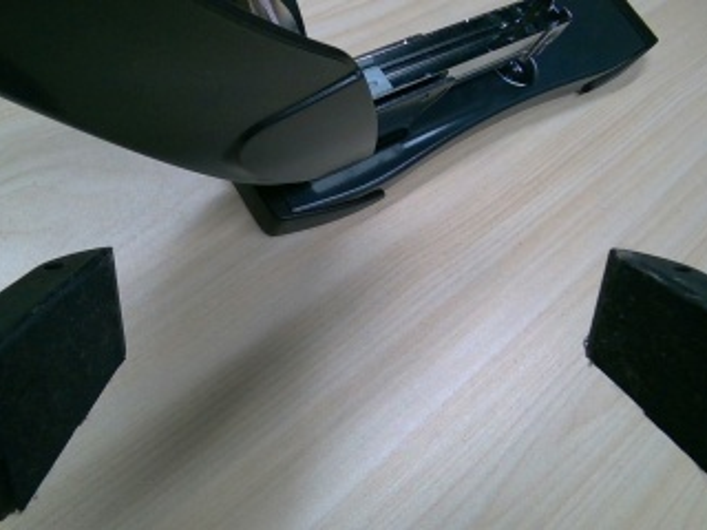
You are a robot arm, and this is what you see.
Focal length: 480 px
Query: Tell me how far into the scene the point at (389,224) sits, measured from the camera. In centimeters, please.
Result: 19.4 cm
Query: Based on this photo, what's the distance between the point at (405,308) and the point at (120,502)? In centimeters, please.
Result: 11.4 cm
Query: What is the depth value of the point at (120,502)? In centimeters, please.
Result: 13.7 cm
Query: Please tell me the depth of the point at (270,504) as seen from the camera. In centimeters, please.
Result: 14.9 cm
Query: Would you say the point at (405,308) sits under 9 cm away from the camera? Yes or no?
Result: no
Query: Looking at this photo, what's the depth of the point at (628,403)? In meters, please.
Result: 0.199 m
